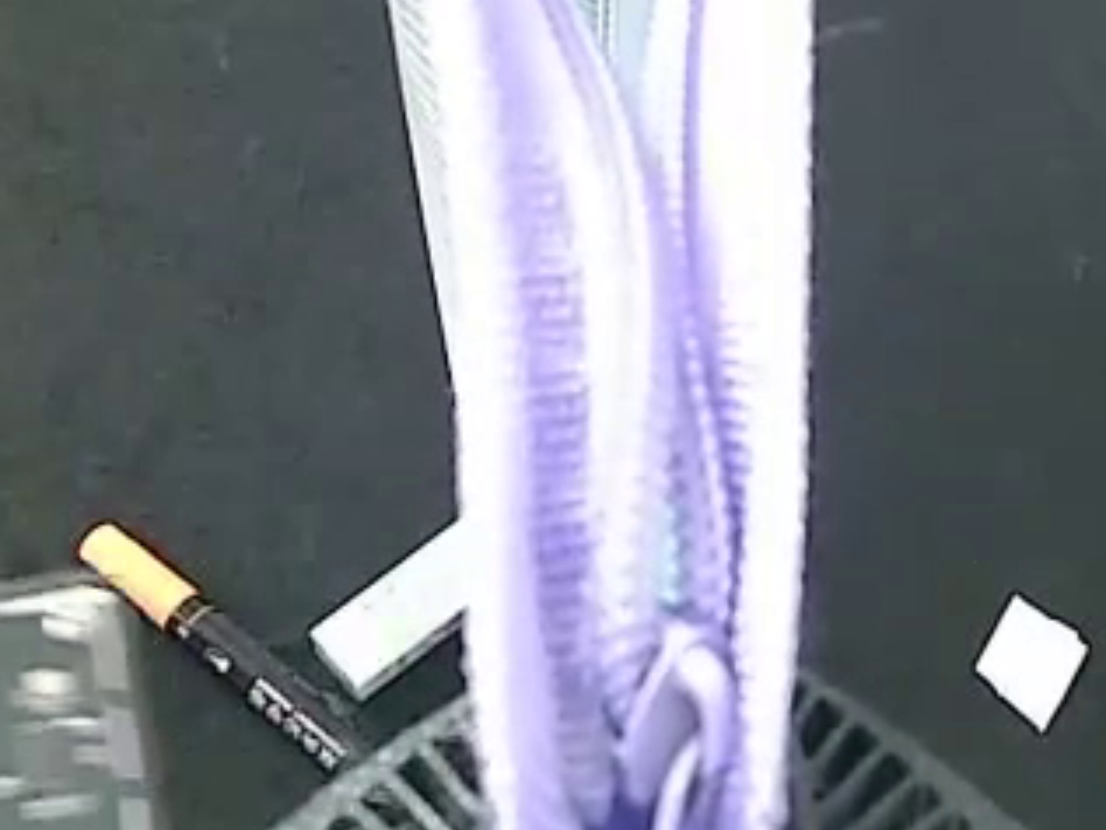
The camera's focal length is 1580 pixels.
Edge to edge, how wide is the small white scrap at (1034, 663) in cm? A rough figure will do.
That'd be about 2 cm.

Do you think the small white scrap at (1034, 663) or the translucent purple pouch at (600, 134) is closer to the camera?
the translucent purple pouch

